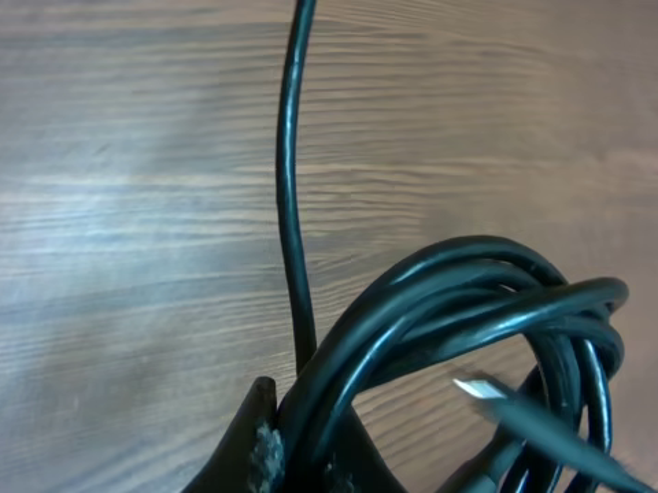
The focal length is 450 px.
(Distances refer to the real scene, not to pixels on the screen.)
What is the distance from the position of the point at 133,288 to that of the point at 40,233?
0.198 ft

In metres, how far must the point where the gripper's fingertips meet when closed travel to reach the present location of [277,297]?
0.22

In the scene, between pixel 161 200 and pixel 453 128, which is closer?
pixel 161 200

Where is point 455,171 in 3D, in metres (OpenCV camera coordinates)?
(0.115, -0.068, 0.411)

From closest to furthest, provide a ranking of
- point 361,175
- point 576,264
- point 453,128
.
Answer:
point 361,175 < point 453,128 < point 576,264

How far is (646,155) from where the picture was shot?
1.877ft

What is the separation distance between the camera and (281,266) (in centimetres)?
31.8

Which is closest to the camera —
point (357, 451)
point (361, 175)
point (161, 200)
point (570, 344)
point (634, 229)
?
point (357, 451)

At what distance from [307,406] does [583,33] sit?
2.051 ft

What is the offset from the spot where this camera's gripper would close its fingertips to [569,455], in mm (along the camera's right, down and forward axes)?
(59, 13, 6)

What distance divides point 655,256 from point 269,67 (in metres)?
0.52

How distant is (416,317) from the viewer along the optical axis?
7.7 cm

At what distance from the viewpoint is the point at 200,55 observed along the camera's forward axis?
308mm

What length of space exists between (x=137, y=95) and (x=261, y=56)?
9.7 centimetres

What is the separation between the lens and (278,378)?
0.31 meters

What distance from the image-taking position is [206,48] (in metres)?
0.31

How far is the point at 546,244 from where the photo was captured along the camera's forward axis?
459 mm

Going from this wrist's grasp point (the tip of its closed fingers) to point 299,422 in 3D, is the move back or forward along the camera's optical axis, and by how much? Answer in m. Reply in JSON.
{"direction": "back", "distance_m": 0.026}

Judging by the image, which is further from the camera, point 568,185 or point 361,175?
point 568,185

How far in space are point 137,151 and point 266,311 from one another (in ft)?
0.45

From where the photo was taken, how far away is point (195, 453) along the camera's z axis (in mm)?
275

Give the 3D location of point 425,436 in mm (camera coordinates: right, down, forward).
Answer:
(77, 153, 360)

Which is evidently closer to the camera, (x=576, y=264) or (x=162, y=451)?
(x=162, y=451)

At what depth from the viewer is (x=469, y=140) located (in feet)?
1.39

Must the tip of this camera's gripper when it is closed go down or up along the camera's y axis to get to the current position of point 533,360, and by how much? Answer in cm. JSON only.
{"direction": "down", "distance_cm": 7.5}

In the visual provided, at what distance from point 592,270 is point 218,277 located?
40.9 cm

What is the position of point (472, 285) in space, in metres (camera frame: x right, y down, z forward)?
(0.027, 0.007, 0.085)
